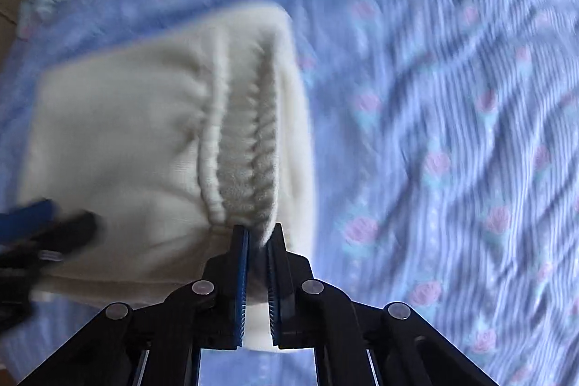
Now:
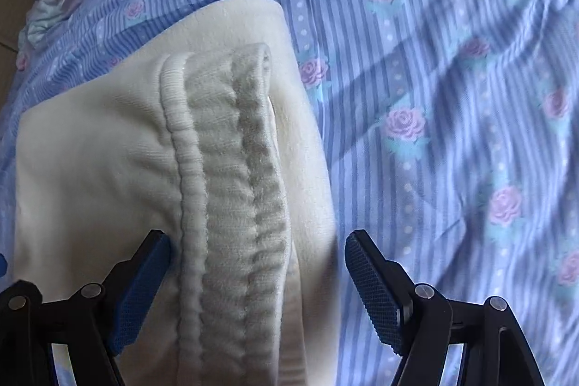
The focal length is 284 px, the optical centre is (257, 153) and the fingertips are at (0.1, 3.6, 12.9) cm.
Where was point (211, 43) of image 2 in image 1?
[237, 32]
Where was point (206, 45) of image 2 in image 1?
[234, 33]
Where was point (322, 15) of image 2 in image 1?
[315, 23]
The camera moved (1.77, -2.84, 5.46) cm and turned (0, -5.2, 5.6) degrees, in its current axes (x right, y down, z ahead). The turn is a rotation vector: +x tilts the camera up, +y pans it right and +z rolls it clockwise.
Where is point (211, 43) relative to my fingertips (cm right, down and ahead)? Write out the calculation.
Match in image 1: (237, 32)
Lens distortion: small
With the camera's turn undone = (237, 32) rotated by (0, 5.2, -5.6) degrees = (251, 34)
Disparity in x = 251 − 211 = 40 px
Pixels from centre = 251 − 257 = -6 px
Depth = (focal length × move right − pixels from centre × move ahead) / disparity = (284 × 1.77 − (-6) × 5.46) / 40 = (502.68 − (-32.76)) / 40 = 535.44 / 40 = 13.4 cm
Right of the camera ≈ -2.3 cm
Down from the camera ≈ -5.5 cm
Offset = (right, down, depth) − fingertips = (-2.3, -5.5, 13.4) − (0.1, 3.6, 12.9) = (-2.4, -9.1, 0.5) cm
If I closed now, would that point be between the fingertips? no
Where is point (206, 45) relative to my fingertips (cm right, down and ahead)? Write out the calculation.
Match in image 1: (234, 33)
Lens distortion: small
With the camera's turn undone = (234, 33) rotated by (0, 5.2, -5.6) degrees = (248, 35)
Disparity in x = 248 − 206 = 42 px
Pixels from centre = 248 − 257 = -9 px
Depth = (focal length × move right − pixels from centre × move ahead) / disparity = (284 × 1.77 − (-9) × 5.46) / 42 = (502.68 − (-49.14)) / 42 = 551.82 / 42 = 13.1 cm
Right of the camera ≈ -2.5 cm
Down from the camera ≈ -5.3 cm
Offset = (right, down, depth) − fingertips = (-2.5, -5.3, 13.1) − (0.1, 3.6, 12.9) = (-2.6, -8.9, 0.2) cm
If I closed now, would that point be between the fingertips? no
